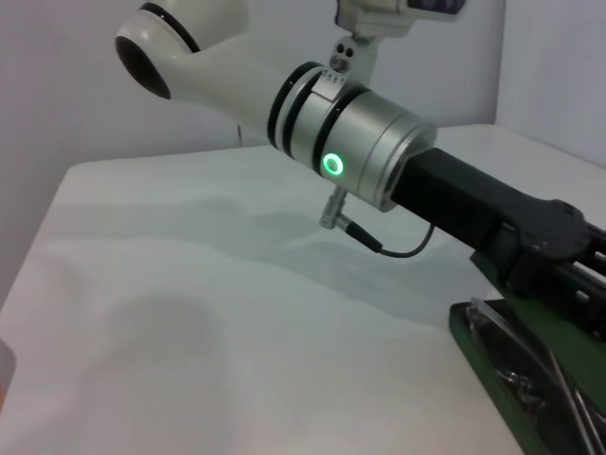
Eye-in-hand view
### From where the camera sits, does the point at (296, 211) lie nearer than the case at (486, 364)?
no

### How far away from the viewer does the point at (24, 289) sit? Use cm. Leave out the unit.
45

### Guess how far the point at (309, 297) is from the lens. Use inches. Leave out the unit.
17

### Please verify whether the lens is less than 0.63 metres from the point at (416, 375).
yes

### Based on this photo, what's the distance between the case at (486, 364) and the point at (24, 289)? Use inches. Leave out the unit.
14

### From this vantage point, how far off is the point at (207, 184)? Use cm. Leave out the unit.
67

